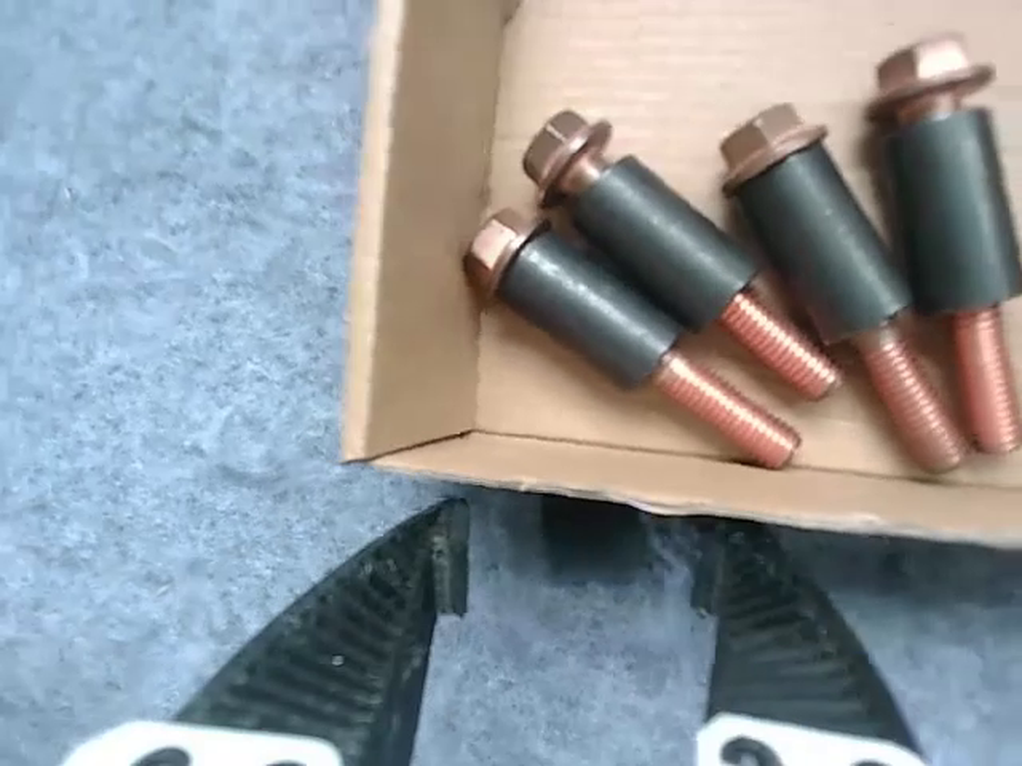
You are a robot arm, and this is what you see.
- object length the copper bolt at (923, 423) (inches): 1.1
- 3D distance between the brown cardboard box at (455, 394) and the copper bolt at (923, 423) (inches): 3.4
